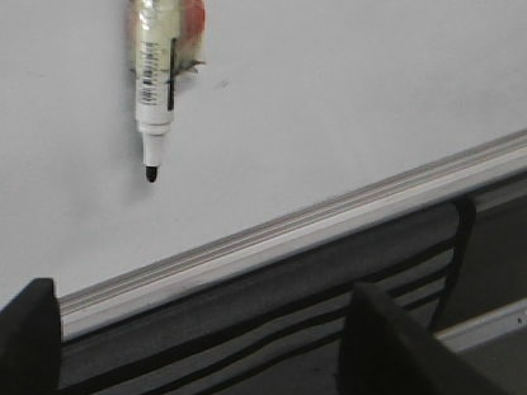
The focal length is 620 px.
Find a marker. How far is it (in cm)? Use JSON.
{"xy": [158, 26], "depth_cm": 22.1}
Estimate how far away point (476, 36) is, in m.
0.27
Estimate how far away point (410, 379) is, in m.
0.09
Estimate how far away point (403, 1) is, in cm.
25.9
